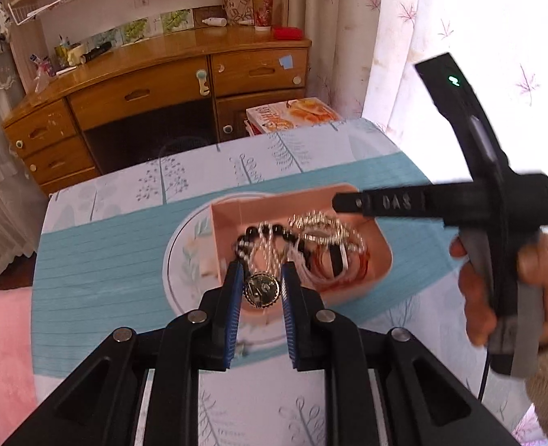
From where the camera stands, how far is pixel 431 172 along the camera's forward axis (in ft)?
1.482

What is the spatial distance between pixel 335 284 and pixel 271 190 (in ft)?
0.534

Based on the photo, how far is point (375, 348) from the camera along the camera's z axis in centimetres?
6.8

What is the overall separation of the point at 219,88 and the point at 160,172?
1.641 ft

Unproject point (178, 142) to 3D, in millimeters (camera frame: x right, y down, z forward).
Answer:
(-389, -325, 930)

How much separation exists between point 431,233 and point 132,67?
0.850 meters

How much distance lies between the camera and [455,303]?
250 mm

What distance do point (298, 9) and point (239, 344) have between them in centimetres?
102.3

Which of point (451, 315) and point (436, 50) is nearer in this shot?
point (451, 315)

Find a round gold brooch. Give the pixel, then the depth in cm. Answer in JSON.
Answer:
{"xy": [262, 289], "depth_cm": 12.7}

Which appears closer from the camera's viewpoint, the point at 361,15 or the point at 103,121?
the point at 361,15

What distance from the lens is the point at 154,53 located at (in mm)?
616

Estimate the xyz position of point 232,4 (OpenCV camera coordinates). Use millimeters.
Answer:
(-175, -958, 777)

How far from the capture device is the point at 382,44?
45.2 centimetres

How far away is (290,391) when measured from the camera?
0.204 m

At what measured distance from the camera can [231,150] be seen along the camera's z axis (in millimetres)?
403

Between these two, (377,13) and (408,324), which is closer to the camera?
(408,324)

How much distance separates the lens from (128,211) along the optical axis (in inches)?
12.67
